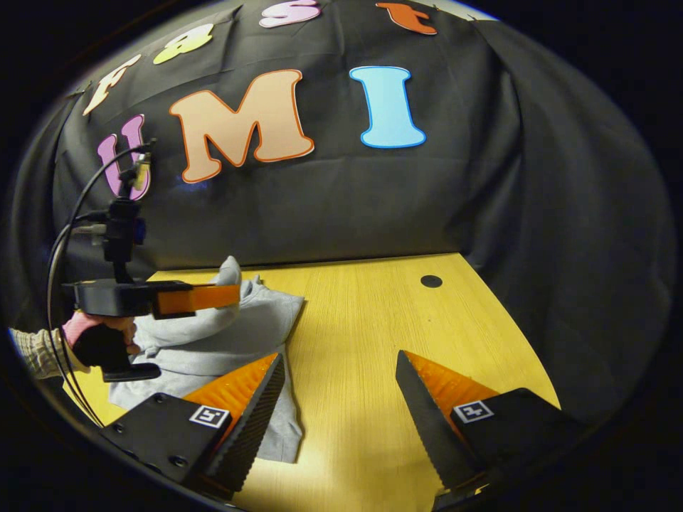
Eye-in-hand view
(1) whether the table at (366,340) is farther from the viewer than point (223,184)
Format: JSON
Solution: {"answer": false}
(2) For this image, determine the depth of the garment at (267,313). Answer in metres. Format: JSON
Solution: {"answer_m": 0.450}
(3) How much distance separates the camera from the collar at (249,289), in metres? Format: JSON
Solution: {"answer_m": 0.549}
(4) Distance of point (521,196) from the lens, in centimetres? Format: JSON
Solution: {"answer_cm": 58.4}
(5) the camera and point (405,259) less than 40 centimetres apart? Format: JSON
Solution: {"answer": false}
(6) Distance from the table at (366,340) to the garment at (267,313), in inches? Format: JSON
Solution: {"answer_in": 8.5}
